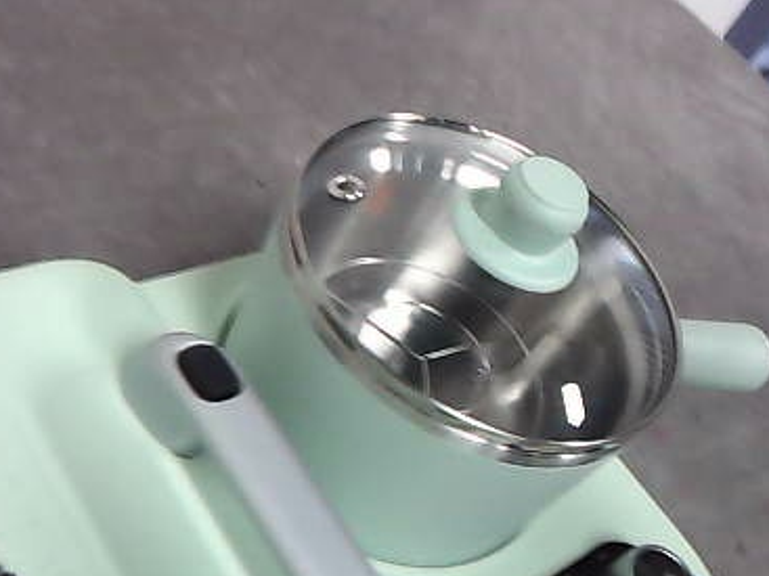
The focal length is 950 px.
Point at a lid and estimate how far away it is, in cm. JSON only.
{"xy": [564, 290], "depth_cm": 35.3}
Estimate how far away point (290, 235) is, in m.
0.320
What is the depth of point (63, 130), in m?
0.521
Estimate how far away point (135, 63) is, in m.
0.579
